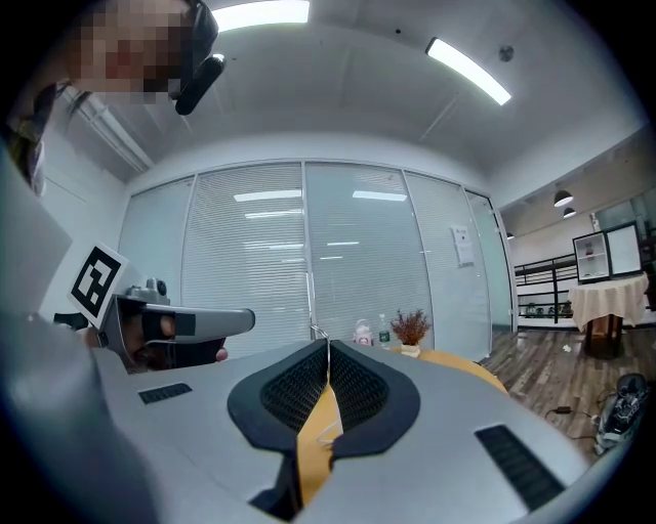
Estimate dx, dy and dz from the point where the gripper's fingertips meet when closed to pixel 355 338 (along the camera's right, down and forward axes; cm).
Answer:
(16.7, 43.1, 81.9)

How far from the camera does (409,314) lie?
3.944 feet

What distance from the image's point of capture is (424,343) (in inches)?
46.46

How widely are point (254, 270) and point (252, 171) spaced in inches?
36.29

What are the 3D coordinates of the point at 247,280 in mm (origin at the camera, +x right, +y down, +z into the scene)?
(-606, 133, 1052)

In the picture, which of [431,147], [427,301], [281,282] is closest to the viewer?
[281,282]

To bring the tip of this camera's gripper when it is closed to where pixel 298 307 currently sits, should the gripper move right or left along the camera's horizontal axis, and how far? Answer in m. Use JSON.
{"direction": "left", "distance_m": 0.220}

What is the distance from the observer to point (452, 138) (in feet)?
6.216

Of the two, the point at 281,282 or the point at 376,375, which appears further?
the point at 281,282

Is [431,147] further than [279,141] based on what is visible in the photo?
Yes

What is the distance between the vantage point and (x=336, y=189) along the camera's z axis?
1.303 meters

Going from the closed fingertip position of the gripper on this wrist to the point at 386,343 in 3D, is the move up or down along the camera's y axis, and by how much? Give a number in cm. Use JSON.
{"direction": "down", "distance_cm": 43.7}

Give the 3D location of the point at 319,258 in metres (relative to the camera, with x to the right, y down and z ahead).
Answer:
(-0.083, -0.033, 1.168)

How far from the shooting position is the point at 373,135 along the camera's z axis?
155.0cm

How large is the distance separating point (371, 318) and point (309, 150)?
166.6 centimetres

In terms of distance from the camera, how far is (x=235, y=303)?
1007mm

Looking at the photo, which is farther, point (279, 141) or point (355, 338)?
point (279, 141)

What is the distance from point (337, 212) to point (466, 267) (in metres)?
1.566

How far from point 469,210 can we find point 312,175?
2077mm

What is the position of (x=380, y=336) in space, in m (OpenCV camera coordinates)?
(0.309, 0.449, 0.868)

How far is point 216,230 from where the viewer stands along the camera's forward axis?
107.0 cm

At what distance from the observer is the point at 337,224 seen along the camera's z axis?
124.2 cm

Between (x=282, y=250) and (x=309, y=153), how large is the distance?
3.387 ft

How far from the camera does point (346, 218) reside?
4.153ft

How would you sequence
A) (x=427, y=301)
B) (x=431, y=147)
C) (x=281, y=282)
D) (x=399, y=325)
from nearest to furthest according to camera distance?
(x=399, y=325)
(x=281, y=282)
(x=427, y=301)
(x=431, y=147)

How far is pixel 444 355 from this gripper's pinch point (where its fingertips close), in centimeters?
90.2

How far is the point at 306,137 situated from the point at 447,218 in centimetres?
179.4
